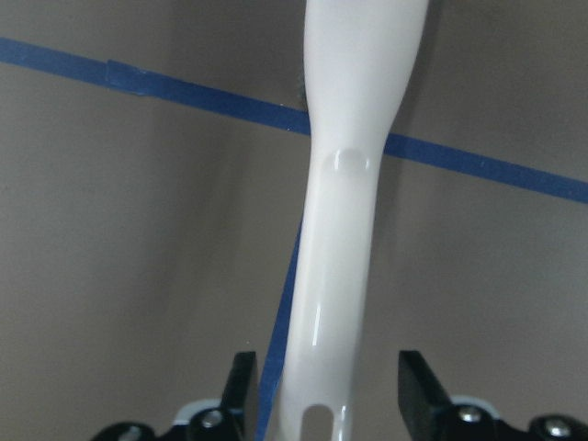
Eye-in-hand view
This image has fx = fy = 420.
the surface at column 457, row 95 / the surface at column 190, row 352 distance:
18 centimeters
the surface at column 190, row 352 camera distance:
21 centimeters
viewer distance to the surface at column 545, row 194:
20 centimeters
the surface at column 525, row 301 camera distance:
22 centimeters
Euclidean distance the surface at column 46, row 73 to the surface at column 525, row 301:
25 centimeters
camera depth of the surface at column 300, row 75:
19 centimeters
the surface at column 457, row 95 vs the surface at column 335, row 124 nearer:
The surface at column 335, row 124
